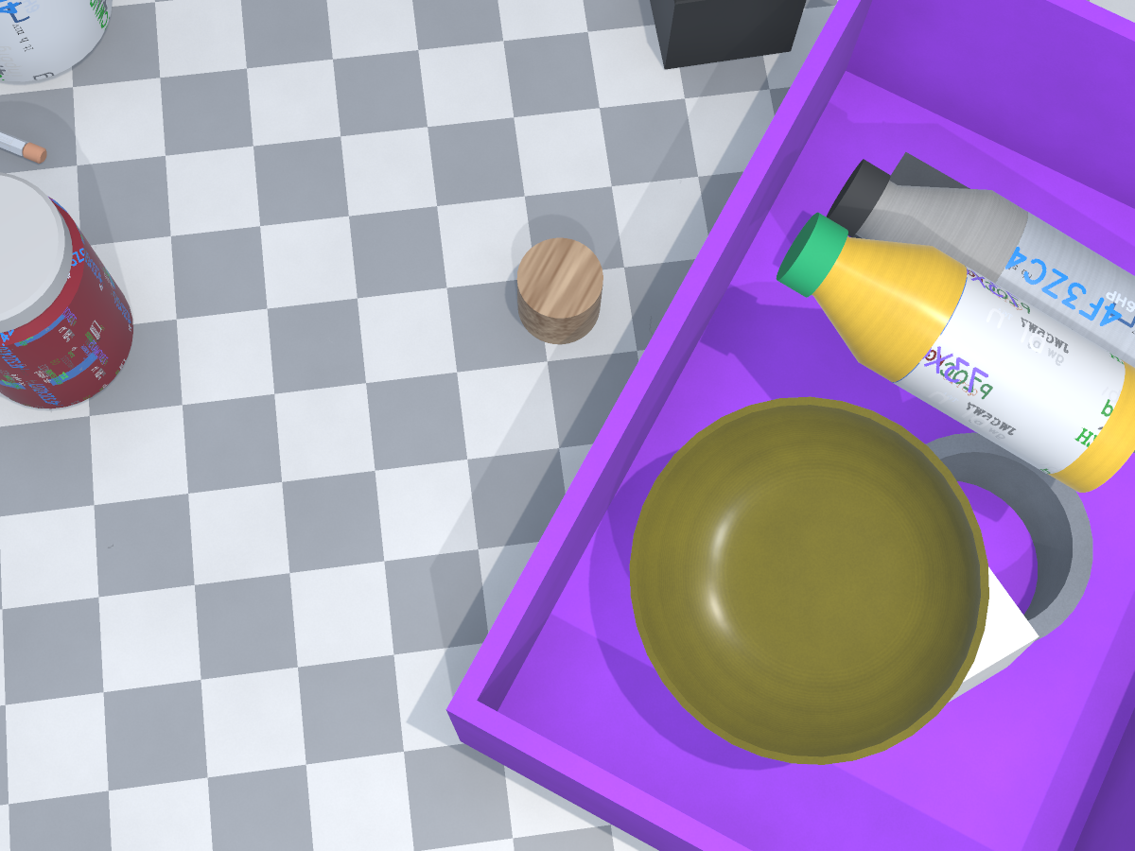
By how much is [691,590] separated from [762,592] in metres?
0.03

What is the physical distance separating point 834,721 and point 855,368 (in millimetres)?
194

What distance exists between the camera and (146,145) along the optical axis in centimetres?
76.3

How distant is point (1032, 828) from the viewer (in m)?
0.68

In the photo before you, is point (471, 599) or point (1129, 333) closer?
point (1129, 333)

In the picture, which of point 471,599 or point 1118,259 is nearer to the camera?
point 471,599

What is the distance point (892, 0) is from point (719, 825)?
37.1cm

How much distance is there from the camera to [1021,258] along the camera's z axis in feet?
2.08

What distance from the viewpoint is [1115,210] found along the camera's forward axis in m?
0.76

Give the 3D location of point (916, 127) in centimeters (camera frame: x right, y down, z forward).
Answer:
(17.0, -14.5, 77.1)

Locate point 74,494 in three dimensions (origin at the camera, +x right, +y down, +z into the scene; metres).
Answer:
(-0.221, 0.031, 0.713)

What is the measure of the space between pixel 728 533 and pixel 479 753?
0.15m

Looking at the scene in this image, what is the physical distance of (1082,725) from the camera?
27.18 inches

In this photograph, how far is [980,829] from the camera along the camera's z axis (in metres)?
0.68

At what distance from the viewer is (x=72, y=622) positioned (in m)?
0.70

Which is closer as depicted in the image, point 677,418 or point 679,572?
point 679,572

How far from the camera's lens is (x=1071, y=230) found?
2.485 ft

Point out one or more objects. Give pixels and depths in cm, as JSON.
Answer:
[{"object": "bowl", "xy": [809, 581], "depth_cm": 62.0}, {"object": "bottle", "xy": [971, 350], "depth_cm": 58.7}]
